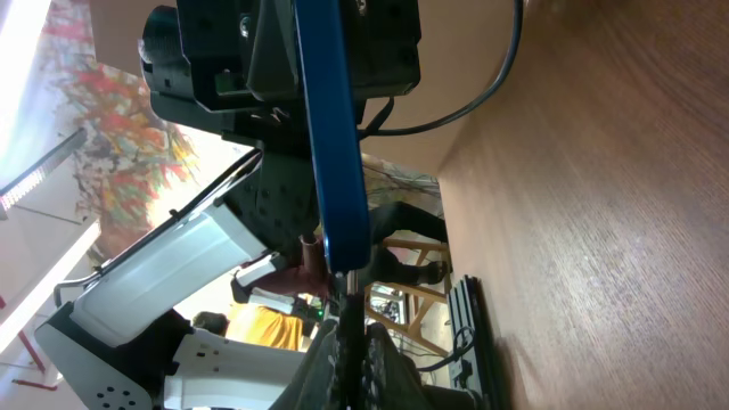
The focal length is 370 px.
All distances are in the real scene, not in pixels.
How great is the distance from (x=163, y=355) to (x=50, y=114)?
3.23 meters

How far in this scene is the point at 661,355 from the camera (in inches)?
10.83

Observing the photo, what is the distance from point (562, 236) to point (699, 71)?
18.9 cm

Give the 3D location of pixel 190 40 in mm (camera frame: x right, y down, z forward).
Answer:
(-77, -74, 166)

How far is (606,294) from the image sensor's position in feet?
1.10

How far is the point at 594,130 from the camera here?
0.41 metres

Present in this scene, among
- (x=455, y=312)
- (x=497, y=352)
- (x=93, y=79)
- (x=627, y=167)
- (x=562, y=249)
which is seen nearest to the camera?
(x=627, y=167)

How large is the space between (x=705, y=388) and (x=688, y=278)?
74 mm

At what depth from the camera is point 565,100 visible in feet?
1.54

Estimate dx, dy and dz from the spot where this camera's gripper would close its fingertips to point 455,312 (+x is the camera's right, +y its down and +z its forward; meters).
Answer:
(0.141, 0.127, 0.459)

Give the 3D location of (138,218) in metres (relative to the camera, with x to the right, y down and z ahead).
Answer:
(-1.926, 0.117, 3.178)

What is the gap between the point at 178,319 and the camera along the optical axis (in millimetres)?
335

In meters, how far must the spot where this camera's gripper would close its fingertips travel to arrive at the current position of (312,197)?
0.16

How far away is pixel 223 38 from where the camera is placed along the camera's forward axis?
167 mm

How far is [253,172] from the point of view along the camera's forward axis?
24.6 cm

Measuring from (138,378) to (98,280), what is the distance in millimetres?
93

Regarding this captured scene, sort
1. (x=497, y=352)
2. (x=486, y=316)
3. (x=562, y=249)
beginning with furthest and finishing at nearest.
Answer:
(x=486, y=316) → (x=497, y=352) → (x=562, y=249)

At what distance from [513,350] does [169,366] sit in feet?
1.21

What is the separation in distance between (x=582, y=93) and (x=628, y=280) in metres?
0.24

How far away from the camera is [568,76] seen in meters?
0.48

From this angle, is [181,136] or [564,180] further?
[181,136]

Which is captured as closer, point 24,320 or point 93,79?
point 93,79

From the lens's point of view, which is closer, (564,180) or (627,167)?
(627,167)

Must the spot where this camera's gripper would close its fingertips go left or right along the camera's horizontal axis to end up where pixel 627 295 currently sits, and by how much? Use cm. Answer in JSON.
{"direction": "right", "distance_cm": 22.8}

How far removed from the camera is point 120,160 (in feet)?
9.35

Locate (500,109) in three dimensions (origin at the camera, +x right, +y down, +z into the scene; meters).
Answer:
(0.242, -0.164, 0.640)

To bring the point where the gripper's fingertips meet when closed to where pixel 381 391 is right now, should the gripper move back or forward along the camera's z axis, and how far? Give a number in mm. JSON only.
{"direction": "back", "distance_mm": 31}
